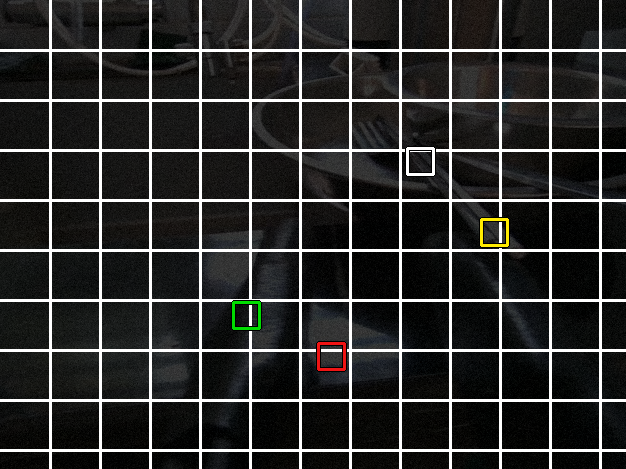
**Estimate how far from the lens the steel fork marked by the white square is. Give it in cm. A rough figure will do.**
From the lens, the steel fork marked by the white square is about 16 cm away.

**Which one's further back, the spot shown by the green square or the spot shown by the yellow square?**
Between the spot shown by the green square and the spot shown by the yellow square, the greater distance from the camera belongs to the spot shown by the yellow square.

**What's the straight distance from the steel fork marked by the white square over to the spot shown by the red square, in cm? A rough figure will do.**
The estimated distance from the spot shown by the red square to the steel fork marked by the white square is 9 cm.

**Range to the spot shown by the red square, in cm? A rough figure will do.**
Along the camera's viewing axis, the spot shown by the red square is 11 cm out.

